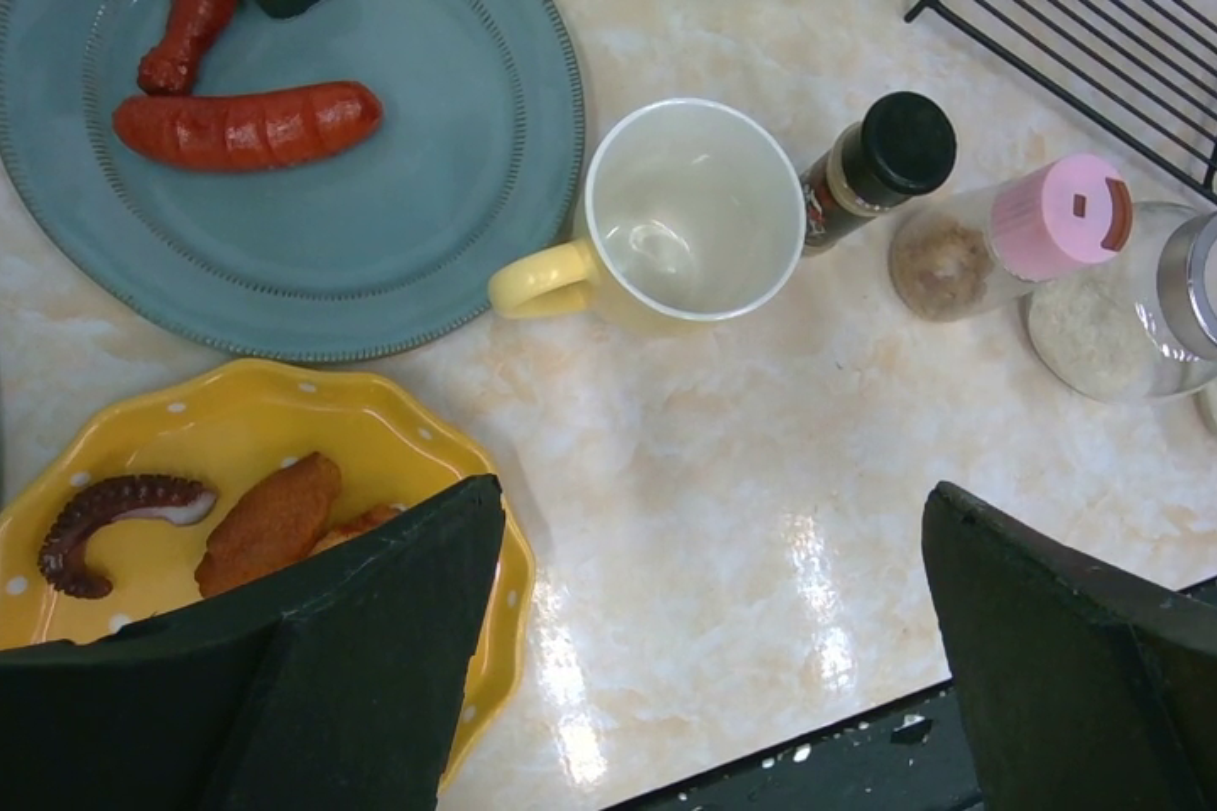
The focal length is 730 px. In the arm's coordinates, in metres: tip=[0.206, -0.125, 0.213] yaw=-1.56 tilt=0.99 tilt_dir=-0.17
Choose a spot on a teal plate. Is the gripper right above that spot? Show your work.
Teal plate: pixel (316, 262)
Where the gripper would land: (587, 486)
Gap right in the picture ≈ -0.119 m
Gap up in the picture ≈ 0.094 m
Picture right, in the arm's axes = (cos(yaw), sin(yaw)) = (cos(-1.56), sin(-1.56)) = (0.011, -1.000)
Picture up, in the arm's axes = (-sin(yaw), cos(yaw)) = (1.000, 0.011)
Move = gap right × picture right + gap up × picture up = -0.119 × (0.011, -1.000) + 0.094 × (1.000, 0.011) = (0.093, 0.120) m
New position = tip + move = (0.206, -0.125) + (0.093, 0.120) = (0.299, -0.005) m
Length of the move = √(0.093² + 0.120²) = 0.152 m
Lined up (within 0.02 m)? 0.152 ≥ 0.02, so no
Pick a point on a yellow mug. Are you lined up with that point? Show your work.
Yellow mug: pixel (680, 254)
Where the gripper would land: (587, 486)
Gap right in the picture ≈ 0.040 m
Gap up in the picture ≈ 0.113 m
Picture right, in the arm's axes = (cos(yaw), sin(yaw)) = (cos(-1.56), sin(-1.56)) = (0.011, -1.000)
Picture up, in the arm's axes = (-sin(yaw), cos(yaw)) = (1.000, 0.011)
Move = gap right × picture right + gap up × picture up = 0.040 × (0.011, -1.000) + 0.113 × (1.000, 0.011) = (0.113, -0.039) m
New position = tip + move = (0.206, -0.125) + (0.113, -0.039) = (0.319, -0.164) m
Length of the move = √(0.113² + (-0.039)²) = 0.120 m
Lined up (within 0.02 m)? 0.120 ≥ 0.02, so no
